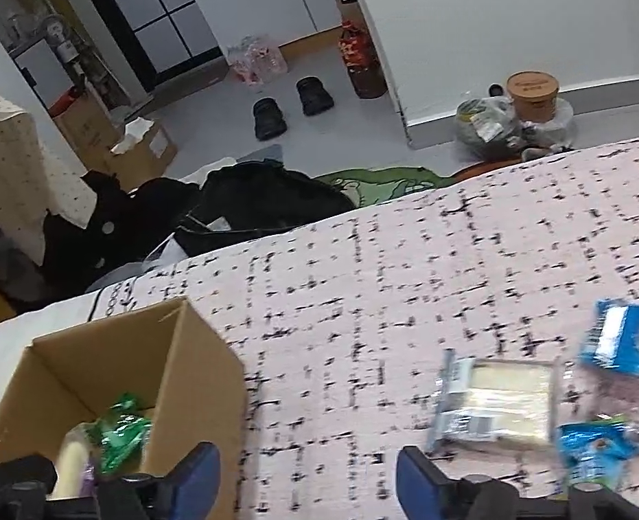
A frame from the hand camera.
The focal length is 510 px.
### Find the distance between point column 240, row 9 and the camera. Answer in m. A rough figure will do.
2.3 m.

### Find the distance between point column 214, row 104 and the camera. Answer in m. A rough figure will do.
2.4 m.

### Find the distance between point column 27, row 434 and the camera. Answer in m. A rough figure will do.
0.3 m.

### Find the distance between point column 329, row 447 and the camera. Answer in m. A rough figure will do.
0.3 m.

